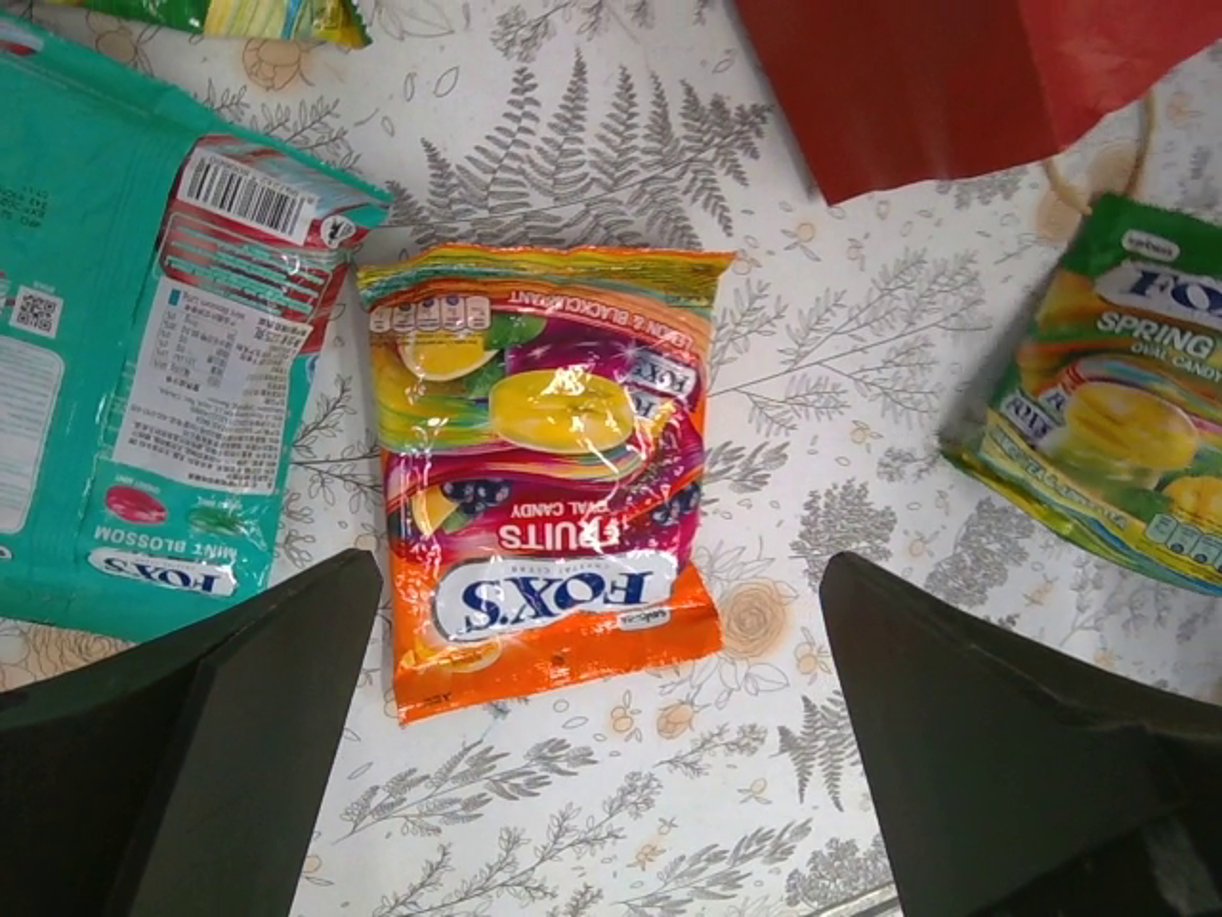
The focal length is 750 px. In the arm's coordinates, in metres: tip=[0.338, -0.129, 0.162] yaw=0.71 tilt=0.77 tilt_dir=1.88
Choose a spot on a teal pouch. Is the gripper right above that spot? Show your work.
Teal pouch: at (176, 247)
Where the gripper would land: (473, 461)
Gap right in the picture ≈ -0.088 m
Gap up in the picture ≈ 0.070 m
Picture right, in the arm's axes = (cos(yaw), sin(yaw)) = (cos(0.71), sin(0.71)) = (0.758, 0.652)
Picture up, in the arm's axes = (-sin(yaw), cos(yaw)) = (-0.652, 0.758)
Move = gap right × picture right + gap up × picture up = -0.088 × (0.758, 0.652) + 0.070 × (-0.652, 0.758) = (-0.112, -0.004) m
Goal = tip + move = (0.338, -0.129) + (-0.112, -0.004) = (0.226, -0.133) m
Distance to move = √((-0.112)² + (-0.004)²) = 0.112 m
Lined up (within 0.02 m)? 0.112 ≥ 0.02, so no
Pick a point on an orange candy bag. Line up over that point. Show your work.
Orange candy bag: at (541, 377)
Where the gripper would land: (473, 461)
Gap right in the picture ≈ 0.023 m
Gap up in the picture ≈ 0.030 m
Picture right, in the arm's axes = (cos(yaw), sin(yaw)) = (cos(0.71), sin(0.71)) = (0.758, 0.652)
Picture up, in the arm's axes = (-sin(yaw), cos(yaw)) = (-0.652, 0.758)
Move = gap right × picture right + gap up × picture up = 0.023 × (0.758, 0.652) + 0.030 × (-0.652, 0.758) = (-0.002, 0.038) m
Goal = tip + move = (0.338, -0.129) + (-0.002, 0.038) = (0.336, -0.091) m
Distance to move = √((-0.002)² + 0.038²) = 0.038 m
Lined up before moving (within 0.02 m)? 0.038 ≥ 0.02, so no
